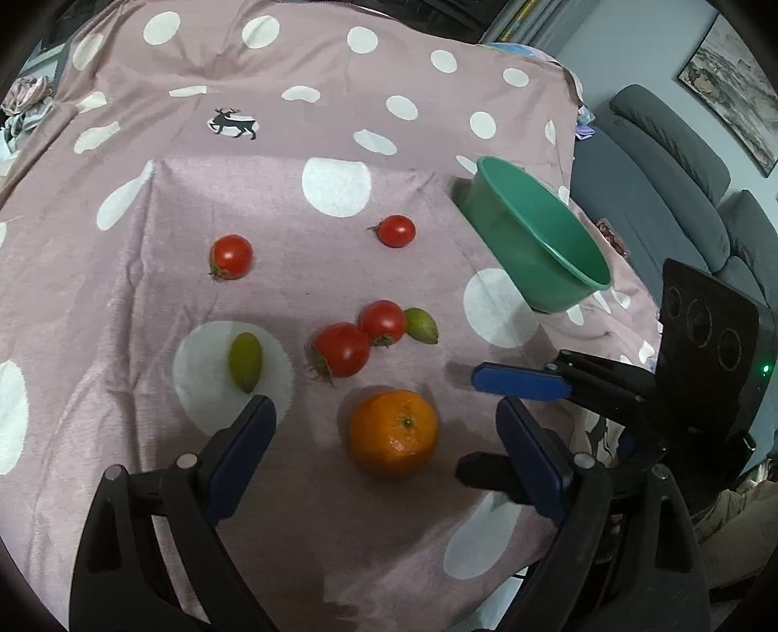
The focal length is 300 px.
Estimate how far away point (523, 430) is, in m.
0.086
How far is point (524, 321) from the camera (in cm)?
22.3
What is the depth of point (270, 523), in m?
0.099
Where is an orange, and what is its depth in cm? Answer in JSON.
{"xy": [393, 430], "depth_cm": 12.3}
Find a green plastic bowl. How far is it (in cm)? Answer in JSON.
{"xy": [541, 244], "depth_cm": 21.9}
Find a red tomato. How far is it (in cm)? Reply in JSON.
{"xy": [382, 319], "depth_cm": 17.5}
